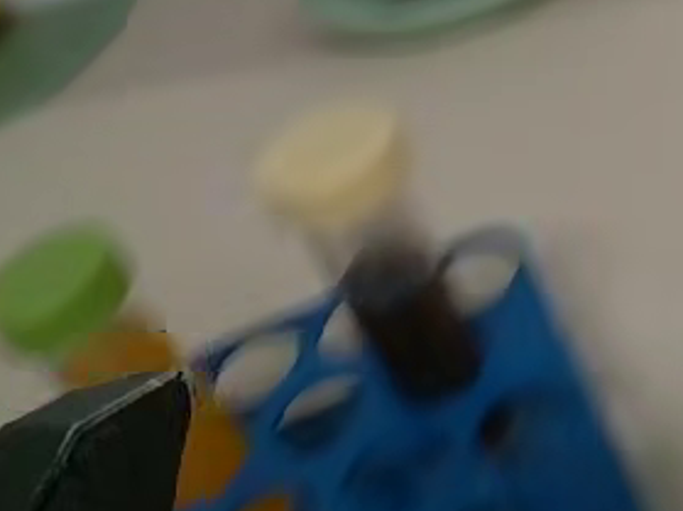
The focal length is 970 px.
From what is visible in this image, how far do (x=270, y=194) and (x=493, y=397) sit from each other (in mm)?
73

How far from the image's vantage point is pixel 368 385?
0.25 meters

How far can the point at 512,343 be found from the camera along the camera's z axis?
0.24 metres

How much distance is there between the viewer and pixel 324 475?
0.24 m

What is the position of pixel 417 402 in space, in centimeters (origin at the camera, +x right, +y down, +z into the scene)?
(1.9, 3.7, 24.0)

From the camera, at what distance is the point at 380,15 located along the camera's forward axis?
0.52 m

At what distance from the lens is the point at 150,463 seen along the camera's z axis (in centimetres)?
8.9

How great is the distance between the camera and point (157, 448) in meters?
0.09

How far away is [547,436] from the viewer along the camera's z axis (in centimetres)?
21.9

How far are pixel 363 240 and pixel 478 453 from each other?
57 millimetres

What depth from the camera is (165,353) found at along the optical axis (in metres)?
0.23

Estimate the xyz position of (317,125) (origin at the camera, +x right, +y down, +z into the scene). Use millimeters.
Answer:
(-5, -29, 218)

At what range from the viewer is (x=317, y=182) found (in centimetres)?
20.9

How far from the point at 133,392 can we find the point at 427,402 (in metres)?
0.16

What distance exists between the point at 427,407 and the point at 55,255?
0.09 m

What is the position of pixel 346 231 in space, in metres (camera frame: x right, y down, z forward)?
(0.001, -0.005, 0.215)
